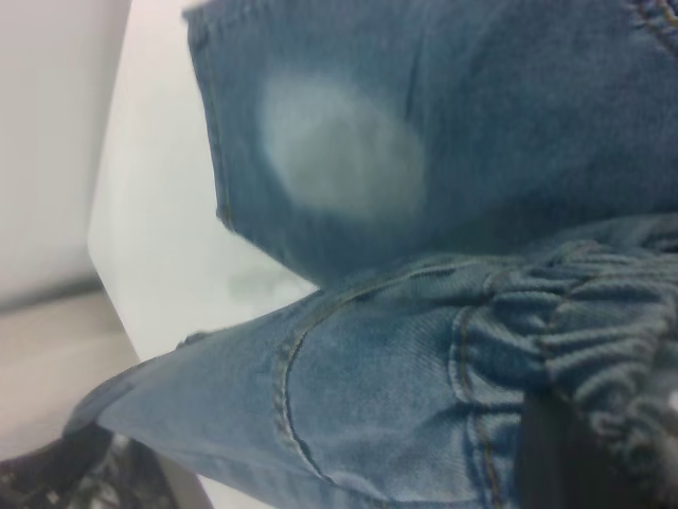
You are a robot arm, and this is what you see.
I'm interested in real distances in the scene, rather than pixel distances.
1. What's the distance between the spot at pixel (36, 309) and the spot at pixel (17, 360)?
3.8 inches
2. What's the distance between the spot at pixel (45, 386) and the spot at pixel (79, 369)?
2.2 inches
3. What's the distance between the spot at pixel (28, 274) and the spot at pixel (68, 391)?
8.1 inches
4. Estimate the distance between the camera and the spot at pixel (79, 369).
41.7 inches
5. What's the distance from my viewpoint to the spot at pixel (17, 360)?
39.6 inches
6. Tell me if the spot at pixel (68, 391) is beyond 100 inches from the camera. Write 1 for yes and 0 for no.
0
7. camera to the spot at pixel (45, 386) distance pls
40.8 inches
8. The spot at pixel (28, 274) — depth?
39.6 inches
